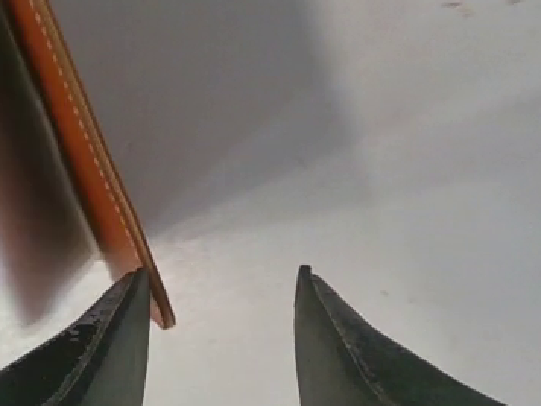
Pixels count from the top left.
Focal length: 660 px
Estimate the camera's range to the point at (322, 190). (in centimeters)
20.5

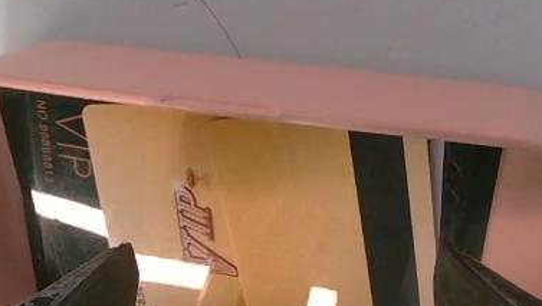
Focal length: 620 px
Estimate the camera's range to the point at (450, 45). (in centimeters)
15.1

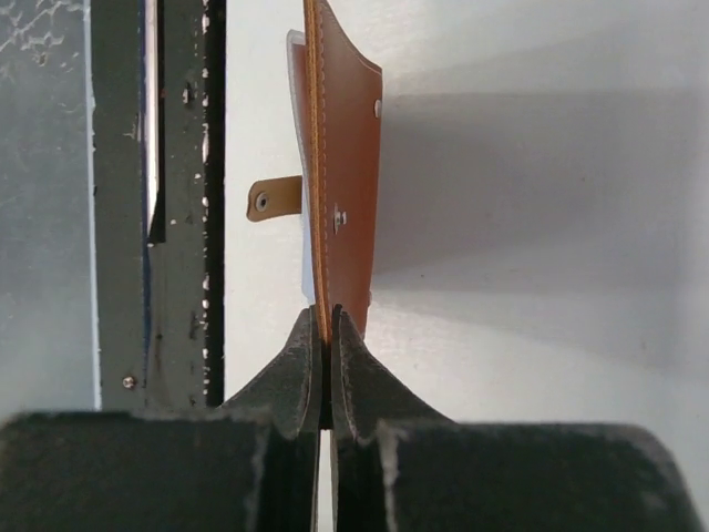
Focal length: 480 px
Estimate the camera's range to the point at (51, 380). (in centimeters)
41.2

